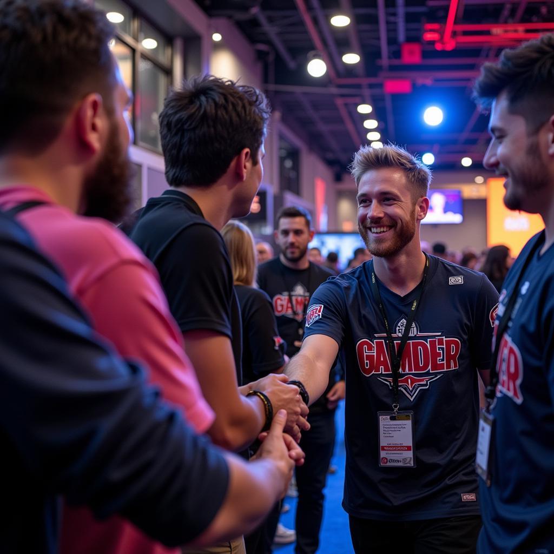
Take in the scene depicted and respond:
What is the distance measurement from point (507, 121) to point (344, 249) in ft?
31.8

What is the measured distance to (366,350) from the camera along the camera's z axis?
231 cm

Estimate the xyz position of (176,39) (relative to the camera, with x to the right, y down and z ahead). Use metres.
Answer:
(-1.40, -3.30, 8.91)

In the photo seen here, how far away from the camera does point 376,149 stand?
8.42 feet

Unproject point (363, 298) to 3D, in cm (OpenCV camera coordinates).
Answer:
(33, 8, 243)

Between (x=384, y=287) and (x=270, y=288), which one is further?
(x=270, y=288)

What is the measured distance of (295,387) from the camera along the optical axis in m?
1.72

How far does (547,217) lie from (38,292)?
1155 mm

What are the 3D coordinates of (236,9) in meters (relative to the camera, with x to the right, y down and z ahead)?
(-0.52, -3.44, 8.26)

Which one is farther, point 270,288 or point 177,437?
point 270,288

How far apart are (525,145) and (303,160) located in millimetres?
16834

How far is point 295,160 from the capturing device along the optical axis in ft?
57.3

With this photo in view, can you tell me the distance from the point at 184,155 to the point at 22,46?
77 centimetres

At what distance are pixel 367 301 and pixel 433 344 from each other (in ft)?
0.97

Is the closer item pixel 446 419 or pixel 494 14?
pixel 446 419

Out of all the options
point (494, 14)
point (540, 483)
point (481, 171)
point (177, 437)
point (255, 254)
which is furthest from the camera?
point (481, 171)

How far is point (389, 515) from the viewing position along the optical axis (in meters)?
2.17

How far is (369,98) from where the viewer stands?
13828 millimetres

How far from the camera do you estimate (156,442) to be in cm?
79

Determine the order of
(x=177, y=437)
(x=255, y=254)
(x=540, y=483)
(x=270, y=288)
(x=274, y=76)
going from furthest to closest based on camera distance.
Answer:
(x=274, y=76) → (x=270, y=288) → (x=255, y=254) → (x=540, y=483) → (x=177, y=437)

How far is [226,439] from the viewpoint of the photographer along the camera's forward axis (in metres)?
1.36

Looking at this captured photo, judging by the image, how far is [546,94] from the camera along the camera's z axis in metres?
1.41

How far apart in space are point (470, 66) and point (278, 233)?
8.37 m
